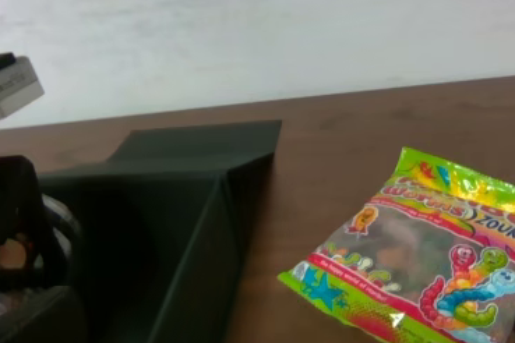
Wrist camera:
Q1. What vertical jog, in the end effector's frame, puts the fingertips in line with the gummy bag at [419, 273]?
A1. 11.7 cm down.

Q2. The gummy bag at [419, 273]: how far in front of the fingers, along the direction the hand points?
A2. 15.9 cm forward.

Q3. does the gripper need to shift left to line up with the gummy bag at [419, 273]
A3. no

